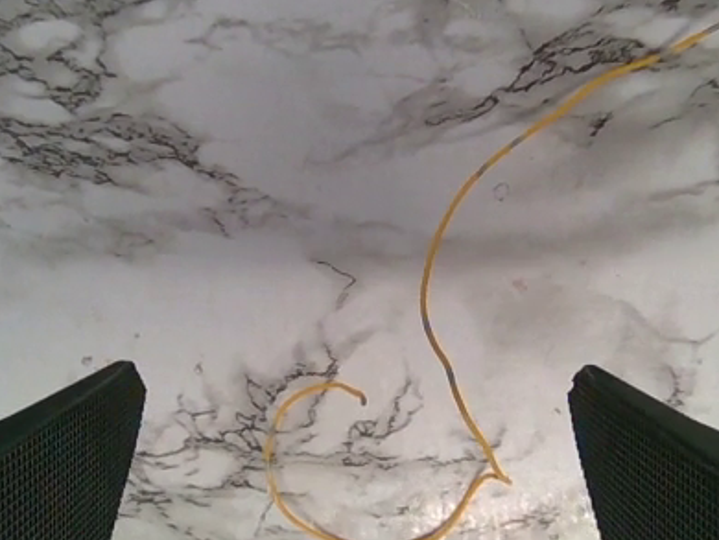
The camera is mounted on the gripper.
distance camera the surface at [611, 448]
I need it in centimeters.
12.4

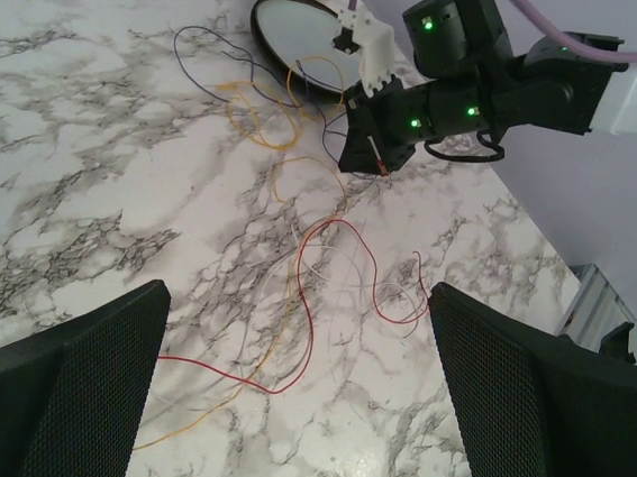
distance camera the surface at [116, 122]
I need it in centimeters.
44.3

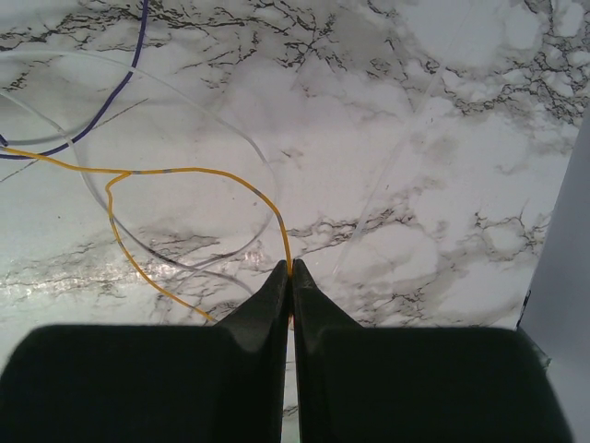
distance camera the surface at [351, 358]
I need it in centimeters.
3.2

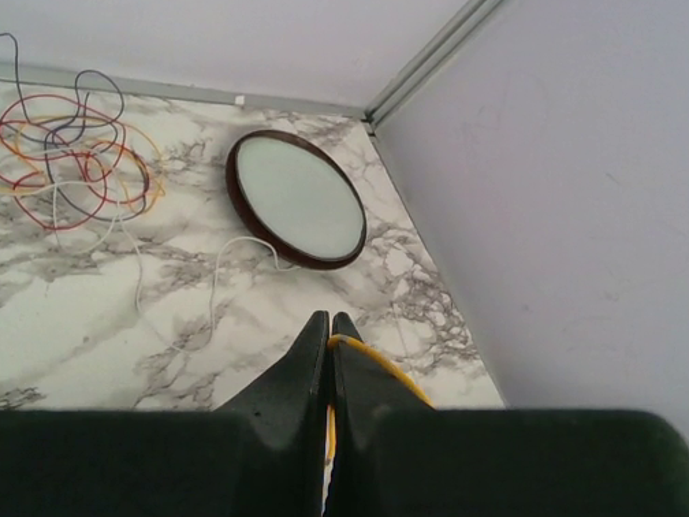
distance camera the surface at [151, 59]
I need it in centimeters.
63.2

